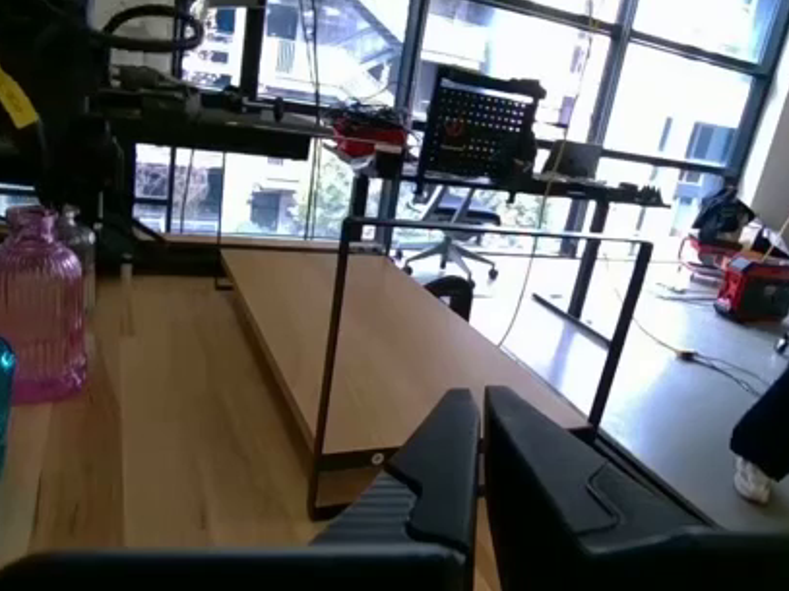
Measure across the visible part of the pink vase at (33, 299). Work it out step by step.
Real span ≈ 13.3 cm
Endpoints: (29, 207), (38, 401)
Apparent span = √((38 − 29)² + (401 − 207)²) = 194 px
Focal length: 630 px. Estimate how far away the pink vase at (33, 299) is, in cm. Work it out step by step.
Distance from the camera = focal length × real span / apparent span = 630 × 13.3 / 194 = 43.2 cm
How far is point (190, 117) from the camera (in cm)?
106.7
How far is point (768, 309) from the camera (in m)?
4.255
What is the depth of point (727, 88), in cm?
463.4
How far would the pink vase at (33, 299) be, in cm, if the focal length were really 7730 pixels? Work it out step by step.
Distance from the camera = focal length × real span / apparent span = 7730 × 13.3 / 194 = 529.9 cm
